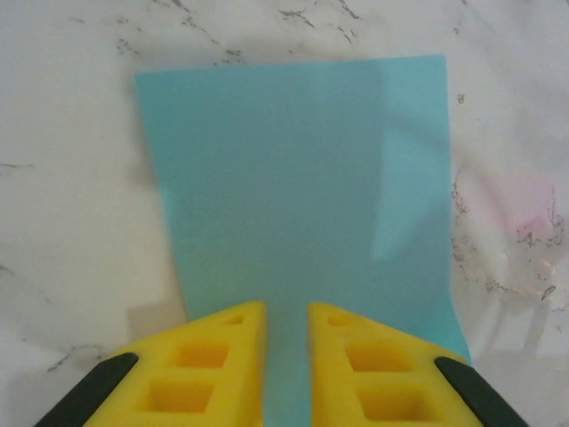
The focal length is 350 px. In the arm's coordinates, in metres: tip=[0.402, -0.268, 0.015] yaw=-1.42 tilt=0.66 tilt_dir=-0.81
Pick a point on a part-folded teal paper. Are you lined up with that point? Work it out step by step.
Part-folded teal paper: at (303, 173)
Where the gripper would land if lowered straight down: (283, 317)
Gap right in the picture ≈ 0.006 m
Gap up in the picture ≈ 0.040 m
Picture right, in the arm's axes = (cos(yaw), sin(yaw)) = (cos(-1.42), sin(-1.42)) = (0.150, -0.989)
Picture up, in the arm's axes = (-sin(yaw), cos(yaw)) = (0.989, 0.150)
Move = gap right × picture right + gap up × picture up = 0.006 × (0.150, -0.989) + 0.040 × (0.989, 0.150) = (0.040, 0.000) m
Target = tip + move = (0.402, -0.268) + (0.040, 0.000) = (0.442, -0.268) m
Distance to move = √(0.040² + 0.000²) = 0.040 m
Lined up (within 0.02 m)? 0.040 ≥ 0.02, so no
